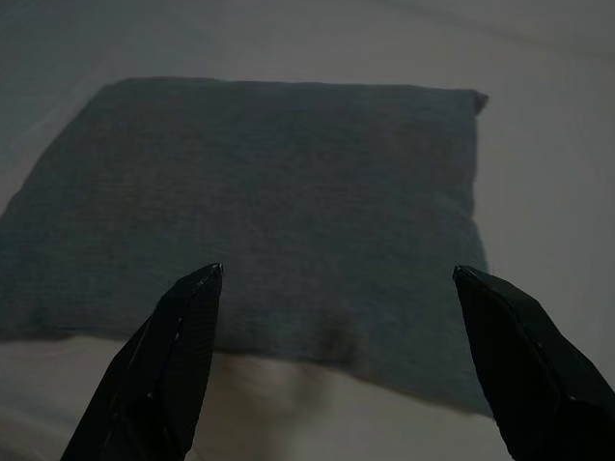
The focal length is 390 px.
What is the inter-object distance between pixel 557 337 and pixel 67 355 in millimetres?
302

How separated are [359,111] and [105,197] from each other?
0.620 feet

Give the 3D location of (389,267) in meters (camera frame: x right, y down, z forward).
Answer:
(0.049, 0.022, 0.234)

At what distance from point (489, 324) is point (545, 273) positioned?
12.98 inches

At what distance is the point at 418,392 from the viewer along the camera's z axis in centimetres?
22.0

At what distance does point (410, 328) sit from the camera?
8.71 inches

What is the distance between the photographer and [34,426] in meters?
0.254

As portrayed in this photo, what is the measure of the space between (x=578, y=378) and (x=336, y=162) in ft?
0.707

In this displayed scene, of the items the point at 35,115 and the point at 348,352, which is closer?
the point at 348,352

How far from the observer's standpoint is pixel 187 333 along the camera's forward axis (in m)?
0.083

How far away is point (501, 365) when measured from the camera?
86 mm

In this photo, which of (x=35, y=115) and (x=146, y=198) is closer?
(x=146, y=198)

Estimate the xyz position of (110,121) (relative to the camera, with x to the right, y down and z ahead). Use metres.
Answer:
(-0.154, -0.085, 0.306)

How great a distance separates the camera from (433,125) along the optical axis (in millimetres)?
285

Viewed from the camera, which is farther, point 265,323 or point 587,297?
point 587,297

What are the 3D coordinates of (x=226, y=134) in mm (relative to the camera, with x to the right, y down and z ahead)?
(-60, -70, 288)

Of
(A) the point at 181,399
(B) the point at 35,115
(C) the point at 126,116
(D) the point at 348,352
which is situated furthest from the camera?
(B) the point at 35,115

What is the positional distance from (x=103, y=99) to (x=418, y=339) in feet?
1.011

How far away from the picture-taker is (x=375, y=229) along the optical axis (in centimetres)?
24.5

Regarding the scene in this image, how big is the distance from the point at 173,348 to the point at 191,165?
21.5 cm

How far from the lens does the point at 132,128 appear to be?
298 millimetres

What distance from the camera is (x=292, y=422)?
25.8 cm

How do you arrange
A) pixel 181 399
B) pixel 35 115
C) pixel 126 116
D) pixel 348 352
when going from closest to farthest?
pixel 181 399 < pixel 348 352 < pixel 126 116 < pixel 35 115
